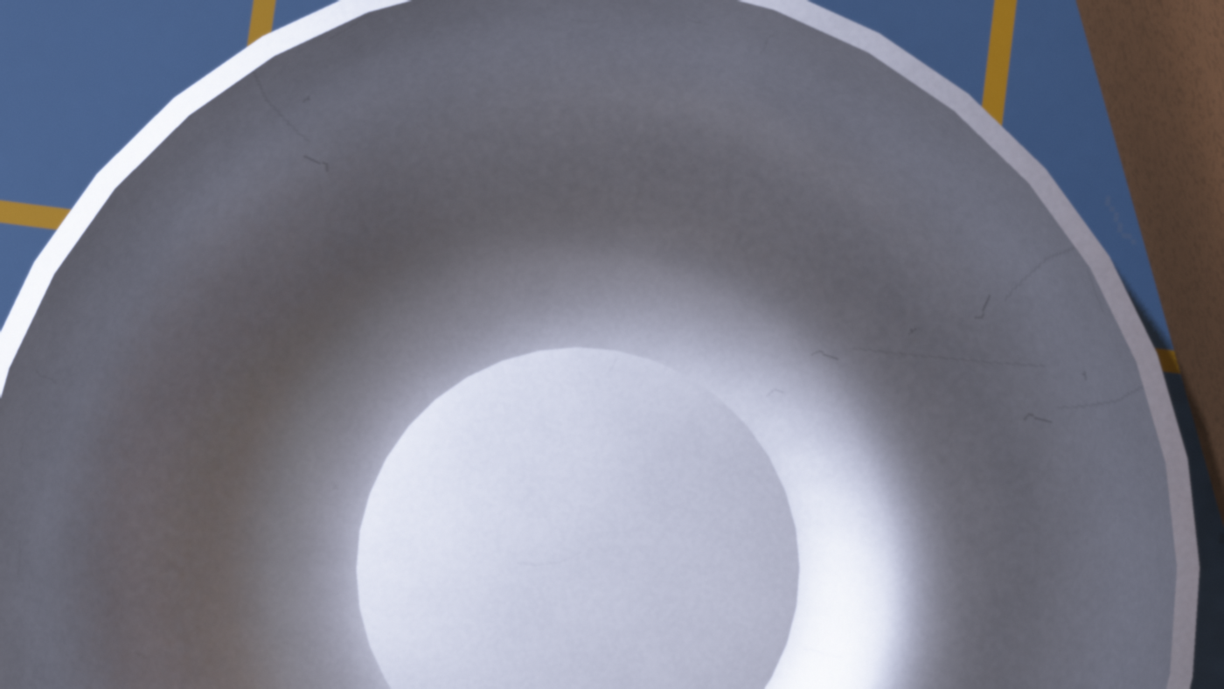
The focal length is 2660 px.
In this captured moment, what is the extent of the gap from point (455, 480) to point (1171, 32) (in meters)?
0.124

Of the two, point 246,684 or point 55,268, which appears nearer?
point 55,268

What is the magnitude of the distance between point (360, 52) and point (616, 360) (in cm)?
6.4

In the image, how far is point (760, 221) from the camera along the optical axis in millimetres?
394

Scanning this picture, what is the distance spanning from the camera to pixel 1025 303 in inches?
14.80

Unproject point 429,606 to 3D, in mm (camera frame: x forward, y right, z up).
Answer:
(399, -27, -39)

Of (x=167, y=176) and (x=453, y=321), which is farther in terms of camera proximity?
(x=453, y=321)

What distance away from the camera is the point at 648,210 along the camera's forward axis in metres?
0.397

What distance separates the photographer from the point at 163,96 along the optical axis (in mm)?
409

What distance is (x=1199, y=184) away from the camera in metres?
0.364

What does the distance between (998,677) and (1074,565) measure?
0.021 m

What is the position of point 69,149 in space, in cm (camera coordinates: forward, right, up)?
(40.8, -8.3, 3.0)

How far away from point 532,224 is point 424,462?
0.129 ft

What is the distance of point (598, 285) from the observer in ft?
1.317

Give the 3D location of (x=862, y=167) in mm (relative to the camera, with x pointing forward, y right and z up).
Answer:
(382, 36, 25)

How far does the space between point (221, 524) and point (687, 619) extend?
71 millimetres

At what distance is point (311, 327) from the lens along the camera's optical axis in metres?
0.396

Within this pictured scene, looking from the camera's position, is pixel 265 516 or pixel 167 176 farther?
pixel 265 516

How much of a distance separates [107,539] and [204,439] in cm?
2.1

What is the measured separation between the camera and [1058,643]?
37.8 cm

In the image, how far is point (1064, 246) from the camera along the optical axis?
0.360 m
